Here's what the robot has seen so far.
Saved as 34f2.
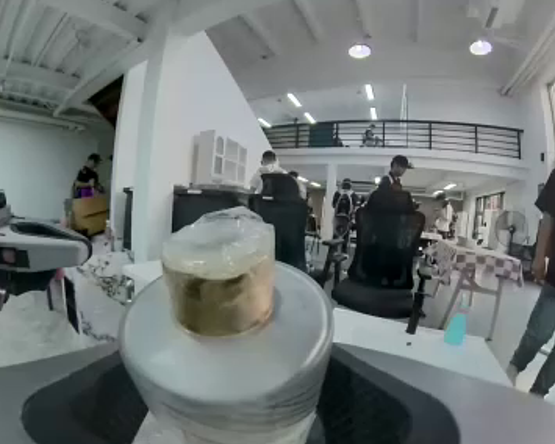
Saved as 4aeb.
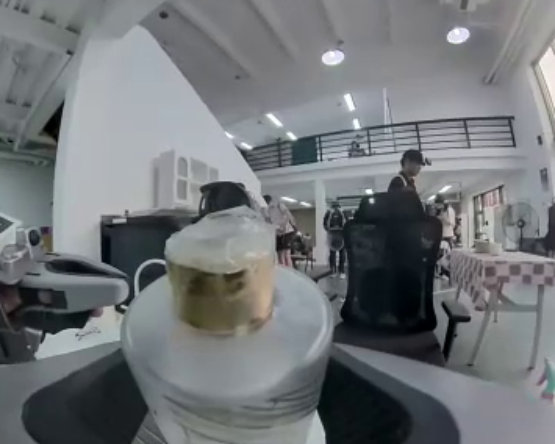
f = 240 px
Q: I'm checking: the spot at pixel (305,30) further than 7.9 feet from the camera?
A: yes
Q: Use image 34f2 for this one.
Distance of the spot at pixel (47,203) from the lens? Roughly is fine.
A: It's roughly 11 feet from the lens.
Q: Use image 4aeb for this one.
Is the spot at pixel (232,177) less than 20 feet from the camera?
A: yes
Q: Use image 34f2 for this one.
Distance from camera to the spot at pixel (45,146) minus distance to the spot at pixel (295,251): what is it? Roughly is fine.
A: It's 5 feet farther away.
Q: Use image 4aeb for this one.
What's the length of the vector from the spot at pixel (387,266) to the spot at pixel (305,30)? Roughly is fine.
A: That's roughly 21 feet.
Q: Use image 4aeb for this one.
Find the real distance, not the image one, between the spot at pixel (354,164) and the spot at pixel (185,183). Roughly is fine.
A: Close to 15 feet.
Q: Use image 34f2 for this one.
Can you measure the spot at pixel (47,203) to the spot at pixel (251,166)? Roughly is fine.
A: I'd say 14 feet.
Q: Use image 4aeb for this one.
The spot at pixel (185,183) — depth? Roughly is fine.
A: Somewhere near 9 feet.
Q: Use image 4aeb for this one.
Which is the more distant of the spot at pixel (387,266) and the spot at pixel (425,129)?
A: My answer is the spot at pixel (425,129).
